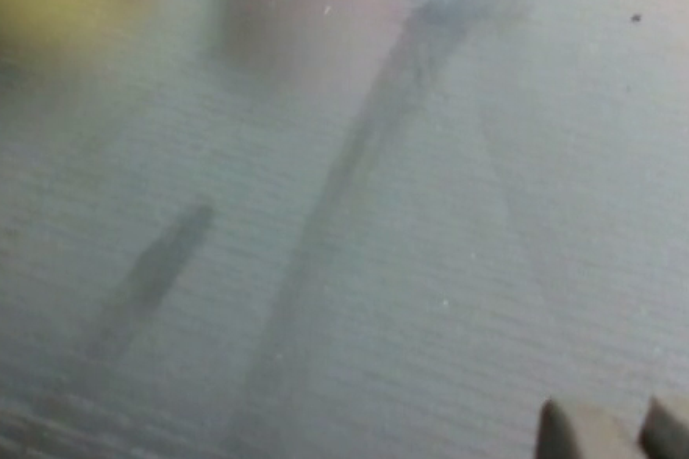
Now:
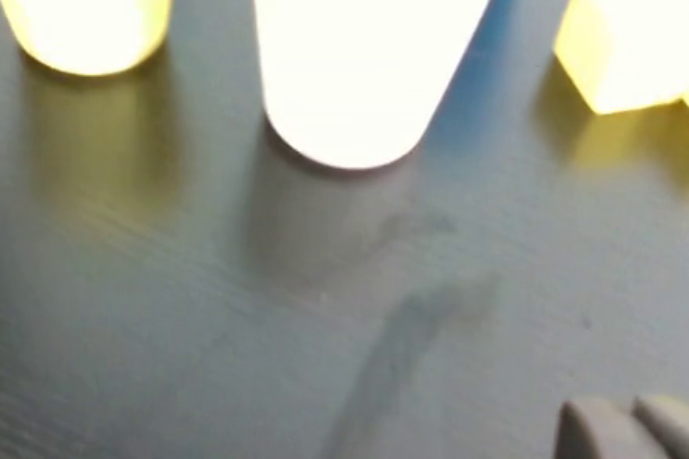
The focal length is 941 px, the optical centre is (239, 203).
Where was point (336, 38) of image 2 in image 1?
out of view
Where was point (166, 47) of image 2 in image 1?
out of view
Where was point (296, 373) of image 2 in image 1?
[301, 81]
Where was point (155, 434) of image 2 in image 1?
[136, 147]
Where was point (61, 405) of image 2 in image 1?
[19, 121]
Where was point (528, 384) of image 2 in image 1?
[577, 80]
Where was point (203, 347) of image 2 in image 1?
[188, 60]
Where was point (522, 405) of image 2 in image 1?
[572, 100]
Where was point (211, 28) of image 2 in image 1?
out of view
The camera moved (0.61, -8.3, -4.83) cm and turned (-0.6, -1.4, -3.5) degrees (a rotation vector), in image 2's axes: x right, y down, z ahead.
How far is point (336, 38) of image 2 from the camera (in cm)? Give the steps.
In image 1: out of view, so can't triangulate
Depth by eye ≈ 27.1 cm
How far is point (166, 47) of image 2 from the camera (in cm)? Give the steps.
In image 1: out of view, so can't triangulate
Depth by eye ≈ 35.9 cm
